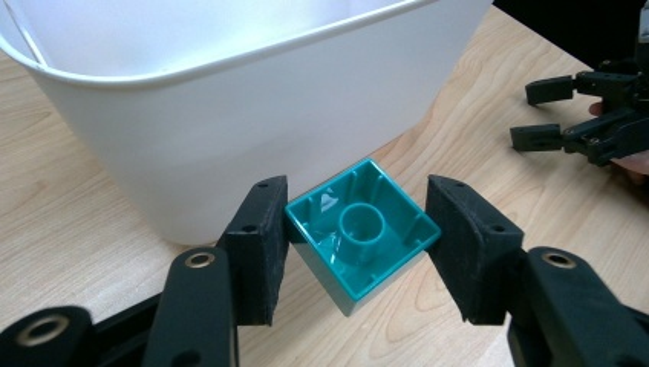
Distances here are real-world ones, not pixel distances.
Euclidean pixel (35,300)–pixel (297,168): 6.6 inches.
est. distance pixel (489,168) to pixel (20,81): 15.8 inches.
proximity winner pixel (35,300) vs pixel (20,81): Pixel (35,300).
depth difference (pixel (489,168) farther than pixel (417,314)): 3.1 inches.
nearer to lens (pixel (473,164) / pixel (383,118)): Pixel (383,118).
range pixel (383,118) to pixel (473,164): 4.8 inches.
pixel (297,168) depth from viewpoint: 8.0 inches.
